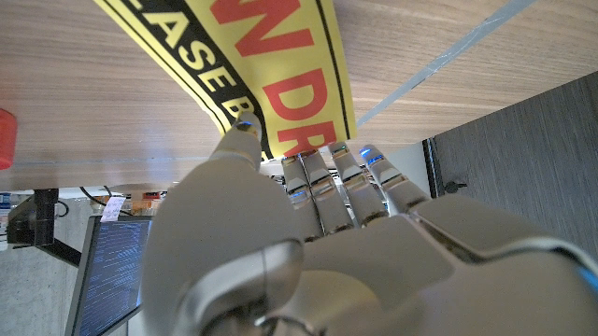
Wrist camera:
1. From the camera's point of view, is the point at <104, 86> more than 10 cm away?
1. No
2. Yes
2.
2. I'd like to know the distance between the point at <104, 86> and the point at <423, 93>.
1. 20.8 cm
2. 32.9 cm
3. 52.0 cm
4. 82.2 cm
2.
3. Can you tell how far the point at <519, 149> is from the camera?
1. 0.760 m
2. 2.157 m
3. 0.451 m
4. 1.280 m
4.
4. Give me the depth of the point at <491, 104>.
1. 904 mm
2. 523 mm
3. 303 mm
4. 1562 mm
3.
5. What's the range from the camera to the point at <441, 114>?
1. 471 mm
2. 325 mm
2.
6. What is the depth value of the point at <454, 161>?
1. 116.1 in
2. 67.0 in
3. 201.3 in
2.
